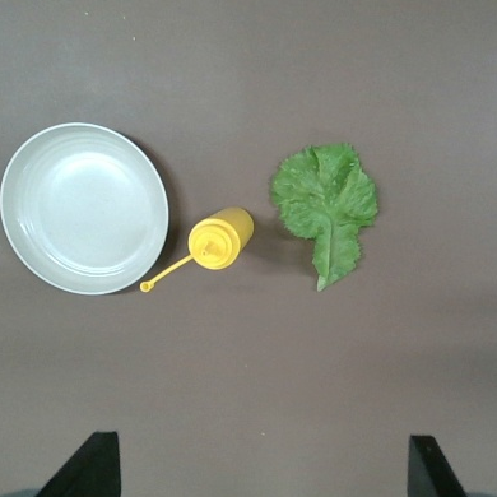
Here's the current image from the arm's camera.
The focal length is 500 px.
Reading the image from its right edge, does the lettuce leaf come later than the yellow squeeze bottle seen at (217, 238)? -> No
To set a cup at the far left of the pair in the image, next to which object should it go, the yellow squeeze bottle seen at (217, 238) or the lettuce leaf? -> The yellow squeeze bottle
